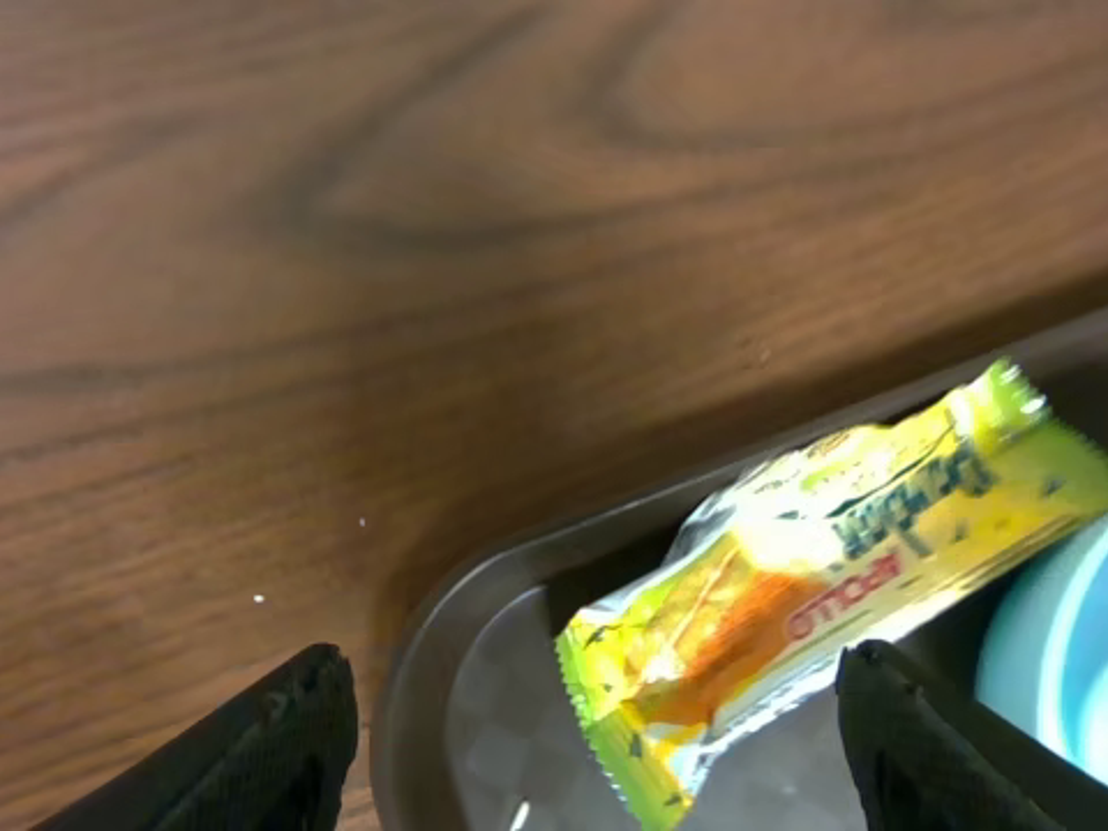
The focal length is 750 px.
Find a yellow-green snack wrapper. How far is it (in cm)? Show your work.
Pixel: (880, 520)
Edge pixels: (586, 737), (1045, 406)
Size in pixels = √((1045 − 586)² + (737 − 406)²) = 566 px
Actual size ≈ 13.6 cm
Distance from the camera = focal length × actual size / size in pixels = 750 × 13.6 / 566 = 18.0 cm
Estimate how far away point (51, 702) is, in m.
0.180
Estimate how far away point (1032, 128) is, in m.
0.223
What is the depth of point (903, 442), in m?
0.184
